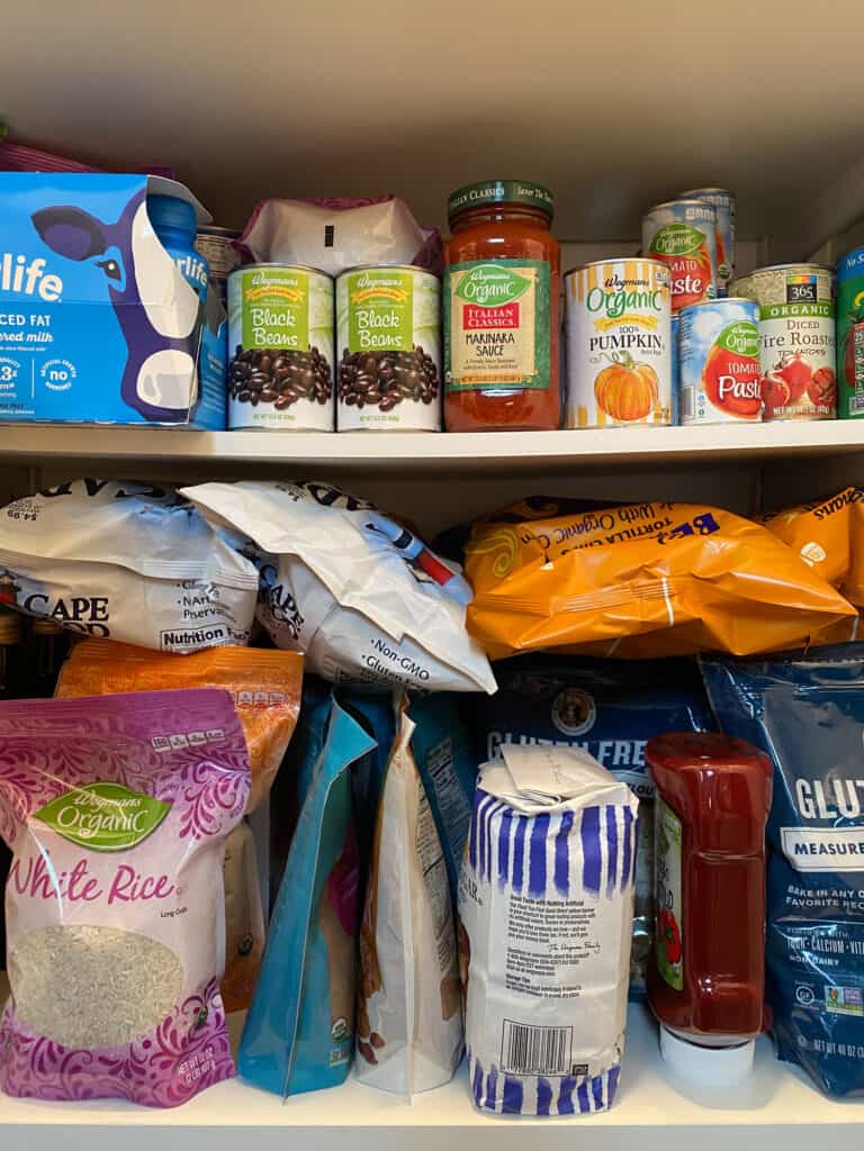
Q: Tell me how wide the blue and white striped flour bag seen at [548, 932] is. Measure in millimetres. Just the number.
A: 101
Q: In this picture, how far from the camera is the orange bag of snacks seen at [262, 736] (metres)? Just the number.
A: 0.800
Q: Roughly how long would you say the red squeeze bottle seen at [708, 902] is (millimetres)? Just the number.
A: 214
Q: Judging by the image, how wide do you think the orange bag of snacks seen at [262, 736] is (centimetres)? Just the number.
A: 15.6
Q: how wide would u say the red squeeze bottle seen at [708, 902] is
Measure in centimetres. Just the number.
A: 6.4
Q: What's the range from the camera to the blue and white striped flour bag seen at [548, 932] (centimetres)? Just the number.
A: 71.5
